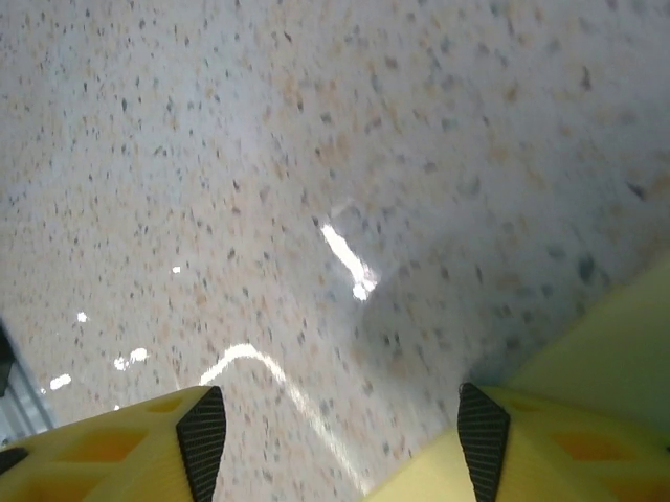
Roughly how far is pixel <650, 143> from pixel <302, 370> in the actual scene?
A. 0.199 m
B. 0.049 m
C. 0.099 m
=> C. 0.099 m
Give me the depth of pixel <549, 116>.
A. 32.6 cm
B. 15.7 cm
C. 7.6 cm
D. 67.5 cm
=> C. 7.6 cm
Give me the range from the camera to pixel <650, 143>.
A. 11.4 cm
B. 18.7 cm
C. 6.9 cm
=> C. 6.9 cm
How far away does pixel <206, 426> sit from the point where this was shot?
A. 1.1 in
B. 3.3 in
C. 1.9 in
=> B. 3.3 in
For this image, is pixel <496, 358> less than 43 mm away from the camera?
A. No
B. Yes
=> A. No
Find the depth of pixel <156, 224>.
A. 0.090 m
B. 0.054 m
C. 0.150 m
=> C. 0.150 m
